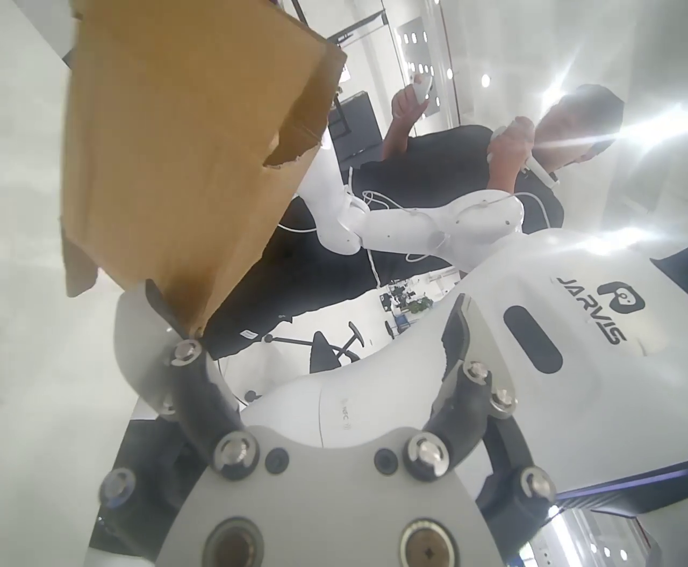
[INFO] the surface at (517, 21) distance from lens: 356.7 cm
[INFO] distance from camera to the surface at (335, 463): 5.6 cm
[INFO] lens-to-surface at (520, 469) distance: 6.7 cm
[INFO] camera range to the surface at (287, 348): 211.2 cm
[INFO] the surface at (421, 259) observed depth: 74.3 cm
